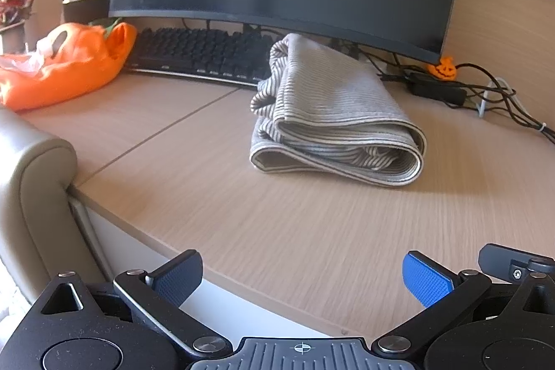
- To slide the orange cloth at x=87, y=61 to the nearest side edge of the photo, which way should it move, right or left?
- left
- Turning the picture 90 degrees anticlockwise into portrait, which half would hold the orange cloth at x=87, y=61, the top or bottom?
- bottom
